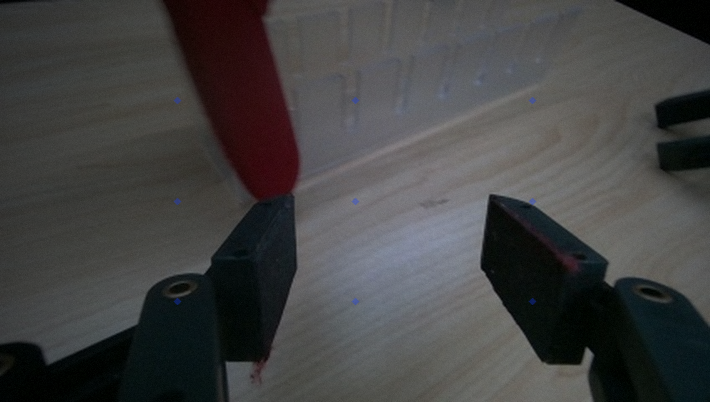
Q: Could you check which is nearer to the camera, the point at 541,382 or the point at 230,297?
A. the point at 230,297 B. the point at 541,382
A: A.
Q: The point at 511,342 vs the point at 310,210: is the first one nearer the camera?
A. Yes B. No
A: A.
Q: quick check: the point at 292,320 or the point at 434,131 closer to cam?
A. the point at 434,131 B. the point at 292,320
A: B.
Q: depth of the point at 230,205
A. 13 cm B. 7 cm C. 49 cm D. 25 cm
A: D.
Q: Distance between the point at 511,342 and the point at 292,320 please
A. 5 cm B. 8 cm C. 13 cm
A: C.
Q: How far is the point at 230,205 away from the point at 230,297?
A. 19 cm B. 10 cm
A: A.
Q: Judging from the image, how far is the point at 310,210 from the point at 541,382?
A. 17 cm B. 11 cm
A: A.
